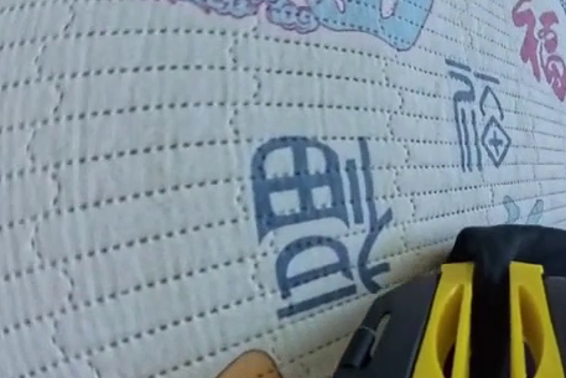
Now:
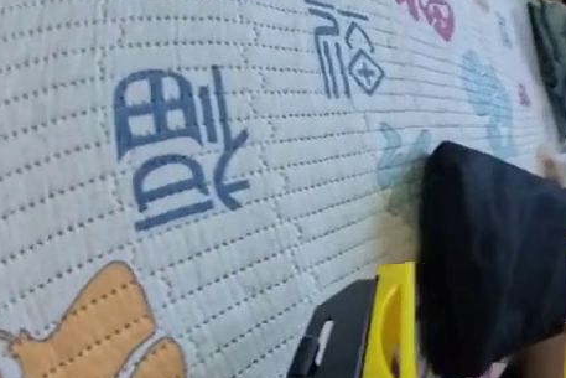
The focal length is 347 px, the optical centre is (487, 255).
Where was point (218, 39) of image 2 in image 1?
[365, 104]
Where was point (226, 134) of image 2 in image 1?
[372, 214]
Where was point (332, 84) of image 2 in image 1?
[467, 157]
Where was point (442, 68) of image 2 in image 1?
[557, 132]
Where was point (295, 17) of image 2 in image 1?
[436, 81]
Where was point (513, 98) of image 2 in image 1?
out of view
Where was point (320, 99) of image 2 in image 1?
[456, 173]
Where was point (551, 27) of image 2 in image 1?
out of view
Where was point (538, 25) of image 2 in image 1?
out of view
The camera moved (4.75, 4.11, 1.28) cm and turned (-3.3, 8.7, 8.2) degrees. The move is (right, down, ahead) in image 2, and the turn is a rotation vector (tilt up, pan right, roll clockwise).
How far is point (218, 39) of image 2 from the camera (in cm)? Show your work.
Match in image 1: (365, 104)
Lens distortion: too large to triangulate
Estimated depth ≈ 12.7 cm
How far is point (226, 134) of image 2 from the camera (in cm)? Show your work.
Match in image 1: (372, 214)
Lens distortion: too large to triangulate
Estimated depth ≈ 13.8 cm
